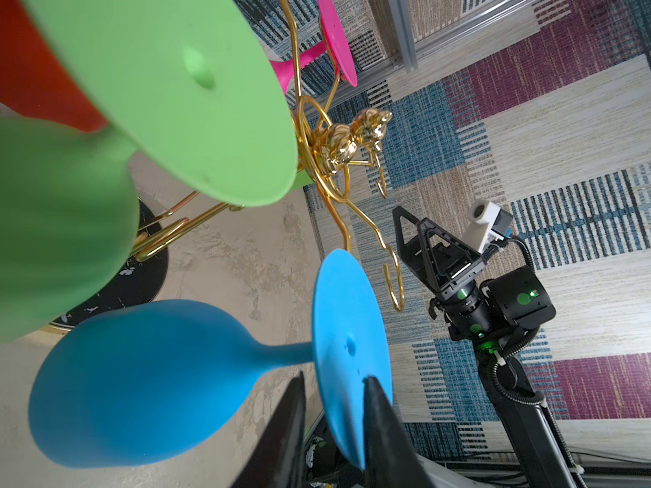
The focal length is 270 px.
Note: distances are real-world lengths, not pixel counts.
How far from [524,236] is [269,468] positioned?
0.749 meters

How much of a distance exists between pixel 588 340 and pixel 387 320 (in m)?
0.451

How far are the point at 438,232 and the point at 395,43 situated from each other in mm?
571

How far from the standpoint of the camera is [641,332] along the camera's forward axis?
1.821 ft

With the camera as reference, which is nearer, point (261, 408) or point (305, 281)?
point (261, 408)

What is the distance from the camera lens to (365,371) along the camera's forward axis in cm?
11.9

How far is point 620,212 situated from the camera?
1.806 feet

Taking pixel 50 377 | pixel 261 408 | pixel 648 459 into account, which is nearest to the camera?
pixel 50 377

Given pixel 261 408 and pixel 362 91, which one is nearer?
pixel 261 408

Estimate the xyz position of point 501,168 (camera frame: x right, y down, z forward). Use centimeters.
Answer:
(42.6, -17.1, 63.9)

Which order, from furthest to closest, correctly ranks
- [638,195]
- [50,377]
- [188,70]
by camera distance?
[638,195]
[50,377]
[188,70]

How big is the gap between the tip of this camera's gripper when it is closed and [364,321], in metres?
0.041

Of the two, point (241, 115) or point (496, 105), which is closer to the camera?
point (241, 115)

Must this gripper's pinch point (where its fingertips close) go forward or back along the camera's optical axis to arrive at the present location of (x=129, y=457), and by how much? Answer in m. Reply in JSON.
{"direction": "forward", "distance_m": 0.038}

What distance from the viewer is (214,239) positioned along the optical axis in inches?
18.39

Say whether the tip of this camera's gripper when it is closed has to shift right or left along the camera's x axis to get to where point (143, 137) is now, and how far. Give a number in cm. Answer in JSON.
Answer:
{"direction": "left", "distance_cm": 3.8}

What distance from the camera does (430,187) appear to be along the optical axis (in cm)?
71.3

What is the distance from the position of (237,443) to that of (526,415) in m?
0.409

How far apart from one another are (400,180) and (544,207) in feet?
1.115

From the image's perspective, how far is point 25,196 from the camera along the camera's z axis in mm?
94

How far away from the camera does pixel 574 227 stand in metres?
0.586

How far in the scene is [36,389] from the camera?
0.486ft

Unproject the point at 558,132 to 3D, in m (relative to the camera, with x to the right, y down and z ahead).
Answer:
(0.522, -0.234, 0.586)

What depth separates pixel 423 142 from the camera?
71.2cm

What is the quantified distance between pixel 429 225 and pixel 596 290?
1.798 ft

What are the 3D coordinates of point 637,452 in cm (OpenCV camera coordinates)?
(67.5, 41.8, 58.0)

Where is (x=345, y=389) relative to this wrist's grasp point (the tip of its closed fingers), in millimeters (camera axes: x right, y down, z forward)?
(5, 0, 3)
